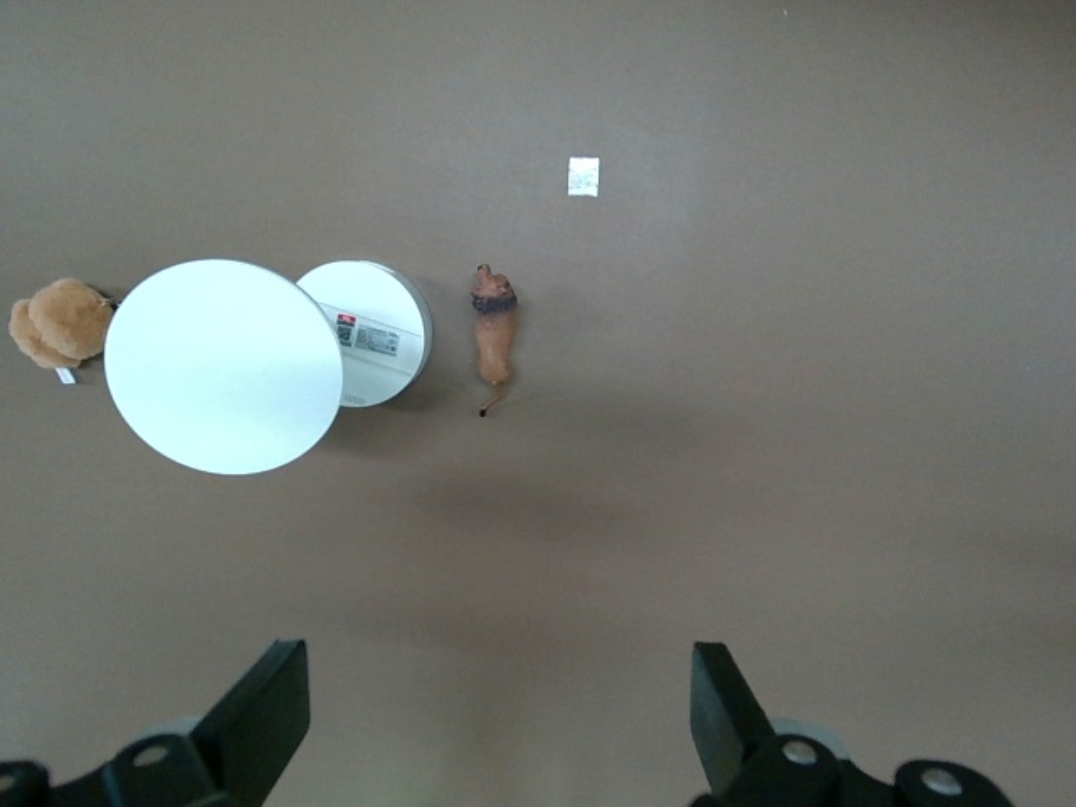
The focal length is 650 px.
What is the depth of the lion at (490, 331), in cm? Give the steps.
Physical size ≈ 3.1 cm
Edges: (476, 333), (516, 330)
Apparent size = √((516 - 476)² + (333 - 330)²) = 40 px
Distance = focal length × physical size / apparent size = 650 × 3.1 / 40 = 50.4 cm
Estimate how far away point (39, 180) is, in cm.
52.7
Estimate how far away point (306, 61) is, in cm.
50.4
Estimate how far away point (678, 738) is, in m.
0.634
